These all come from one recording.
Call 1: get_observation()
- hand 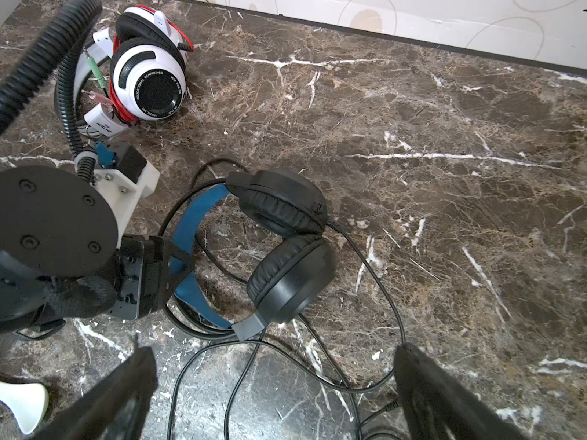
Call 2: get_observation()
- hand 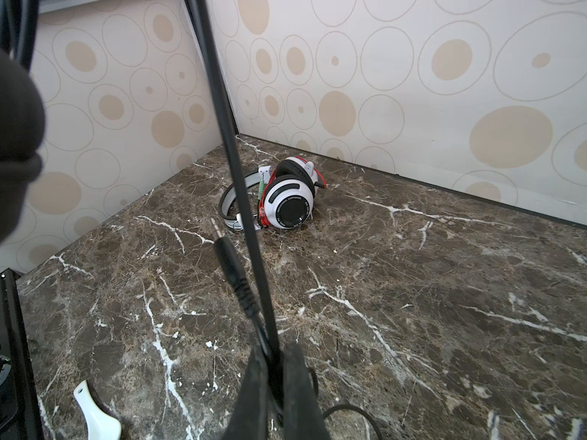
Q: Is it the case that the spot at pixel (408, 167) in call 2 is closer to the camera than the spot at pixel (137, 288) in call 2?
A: No
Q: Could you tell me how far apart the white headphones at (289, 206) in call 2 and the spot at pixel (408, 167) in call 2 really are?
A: About 0.313 m
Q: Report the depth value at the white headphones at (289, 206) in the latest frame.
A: About 0.451 m
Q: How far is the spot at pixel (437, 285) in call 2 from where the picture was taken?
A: About 0.383 m
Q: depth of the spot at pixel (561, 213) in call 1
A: About 0.335 m
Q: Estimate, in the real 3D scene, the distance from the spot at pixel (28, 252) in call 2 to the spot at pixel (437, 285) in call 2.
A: About 0.903 m
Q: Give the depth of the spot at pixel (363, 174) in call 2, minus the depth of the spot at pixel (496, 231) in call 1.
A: 0.263 m
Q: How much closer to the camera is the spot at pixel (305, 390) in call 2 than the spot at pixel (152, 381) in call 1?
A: 0.020 m
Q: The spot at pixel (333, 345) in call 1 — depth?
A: About 0.294 m
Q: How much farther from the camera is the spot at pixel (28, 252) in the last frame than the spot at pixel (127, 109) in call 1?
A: 0.237 m
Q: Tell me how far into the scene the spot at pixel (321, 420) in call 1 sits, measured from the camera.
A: About 0.274 m
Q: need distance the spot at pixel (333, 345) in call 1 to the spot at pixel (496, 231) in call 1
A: About 0.245 m
